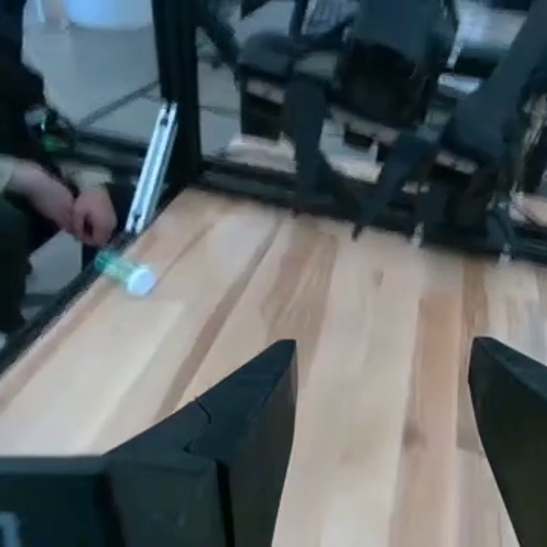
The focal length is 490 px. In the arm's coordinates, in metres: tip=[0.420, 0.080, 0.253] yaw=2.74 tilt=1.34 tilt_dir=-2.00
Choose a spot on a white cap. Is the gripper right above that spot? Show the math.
White cap: pixel (142, 280)
Where the gripper would land: below the image
Offset right in the image ≈ -0.187 m
Offset up in the image ≈ 0.325 m
Image right, in the arm's axes = (cos(yaw), sin(yaw)) = (cos(2.74), sin(2.74)) = (-0.920, 0.391)
Image up, in the arm's axes = (-sin(yaw), cos(yaw)) = (-0.391, -0.920)
Move = offset right * image right + offset up * image up = -0.187 * (-0.920, 0.391) + 0.325 * (-0.391, -0.920) = (0.045, -0.372) m
Goal = tip + move = (0.420, 0.080) + (0.045, -0.372) = (0.465, -0.292) m
Length of the move = sqrt(0.045^2 + (-0.372)^2) = 0.375 m
Lined up (within 0.02 m)? 0.375 >= 0.02, so no
